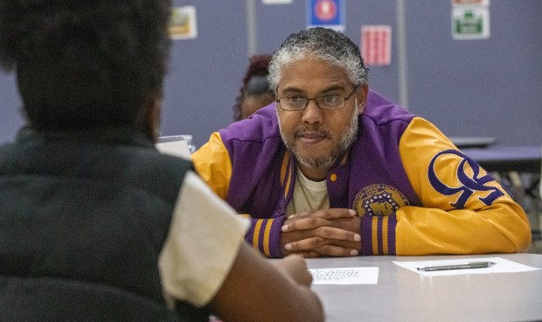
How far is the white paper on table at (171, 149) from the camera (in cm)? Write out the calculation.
Edges: (156, 144), (190, 153)
Physical size across the line of sight ~ 7.5 cm
Apparent size = sqrt((190 - 156)**2 + (153 - 144)**2) = 35 px
Focal length ~ 1960 px
Distance from the camera = focal length * physical size / apparent size = 1960 * 7.5 / 35 = 420.0 cm
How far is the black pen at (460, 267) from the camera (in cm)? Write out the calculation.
Edges: (416, 269), (495, 263)
Physical size across the line of sight ~ 15.1 cm
Apparent size = sqrt((495 - 416)**2 + (269 - 263)**2) = 79 px
Distance from the camera = focal length * physical size / apparent size = 1960 * 15.1 / 79 = 374.6 cm
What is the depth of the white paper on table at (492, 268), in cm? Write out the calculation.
Edges: (392, 261), (541, 269)
Physical size across the line of sight ~ 28.8 cm
Apparent size = sqrt((541 - 392)**2 + (269 - 261)**2) = 149 px
Distance from the camera = focal length * physical size / apparent size = 1960 * 28.8 / 149 = 378.8 cm
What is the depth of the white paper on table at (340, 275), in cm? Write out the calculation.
Edges: (312, 276), (378, 275)
Physical size across the line of sight ~ 12.7 cm
Apparent size = sqrt((378 - 312)**2 + (276 - 275)**2) = 66 px
Distance from the camera = focal length * physical size / apparent size = 1960 * 12.7 / 66 = 377.2 cm
